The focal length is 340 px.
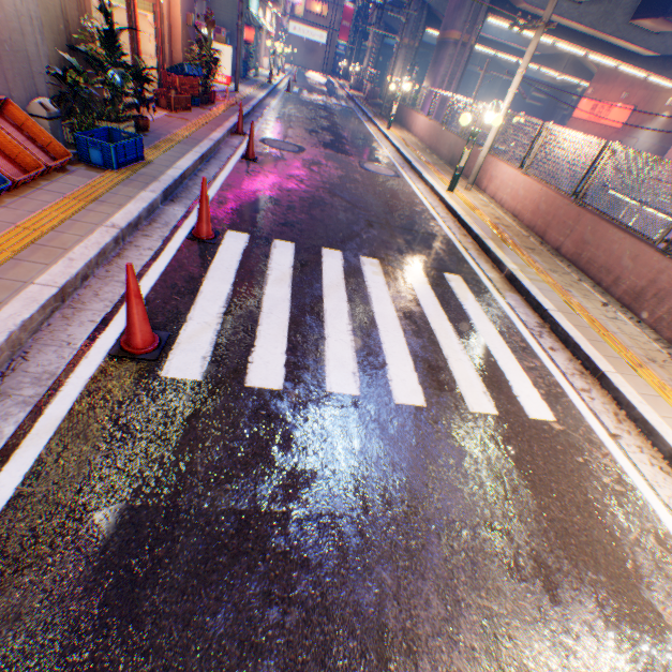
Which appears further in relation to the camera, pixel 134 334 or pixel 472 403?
pixel 472 403

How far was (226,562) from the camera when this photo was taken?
6.80 feet

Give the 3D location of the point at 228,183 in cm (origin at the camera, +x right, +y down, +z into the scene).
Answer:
(-220, -314, 705)

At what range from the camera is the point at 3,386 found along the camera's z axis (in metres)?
2.57

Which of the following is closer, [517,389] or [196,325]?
[196,325]

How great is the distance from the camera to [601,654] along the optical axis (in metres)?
2.16

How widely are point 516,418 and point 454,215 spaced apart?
667 centimetres

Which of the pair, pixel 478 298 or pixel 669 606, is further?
pixel 478 298

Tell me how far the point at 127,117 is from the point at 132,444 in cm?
729

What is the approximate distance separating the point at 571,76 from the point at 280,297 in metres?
45.6

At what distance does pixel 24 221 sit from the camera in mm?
3920

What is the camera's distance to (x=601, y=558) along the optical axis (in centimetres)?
266

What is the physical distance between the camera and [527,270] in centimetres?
666

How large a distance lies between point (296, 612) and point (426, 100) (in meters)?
27.6

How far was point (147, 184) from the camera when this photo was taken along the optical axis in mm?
5516

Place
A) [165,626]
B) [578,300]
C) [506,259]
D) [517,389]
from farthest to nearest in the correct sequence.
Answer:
[506,259] → [578,300] → [517,389] → [165,626]

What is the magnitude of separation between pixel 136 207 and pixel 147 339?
277 cm

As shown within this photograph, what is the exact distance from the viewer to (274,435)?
2.81m

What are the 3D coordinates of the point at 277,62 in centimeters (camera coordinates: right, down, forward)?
(-695, -3233, 4036)

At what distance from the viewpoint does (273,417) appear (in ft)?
9.65

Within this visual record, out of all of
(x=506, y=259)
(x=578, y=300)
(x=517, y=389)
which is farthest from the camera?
(x=506, y=259)

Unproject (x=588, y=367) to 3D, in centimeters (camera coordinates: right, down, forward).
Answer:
(340, 41, 460)

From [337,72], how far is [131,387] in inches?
2886
